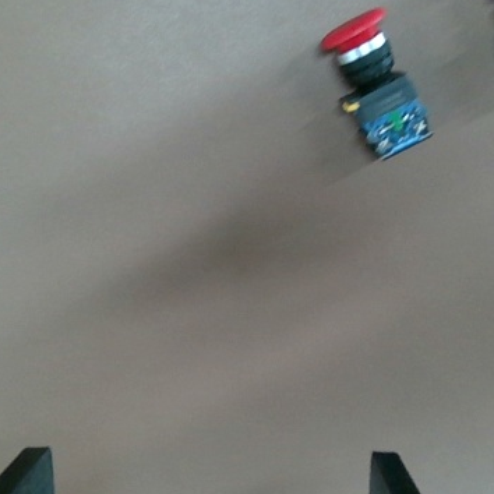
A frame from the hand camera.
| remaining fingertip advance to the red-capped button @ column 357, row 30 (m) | 0.15 |
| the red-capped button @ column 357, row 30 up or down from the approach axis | up |
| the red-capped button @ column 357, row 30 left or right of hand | right |
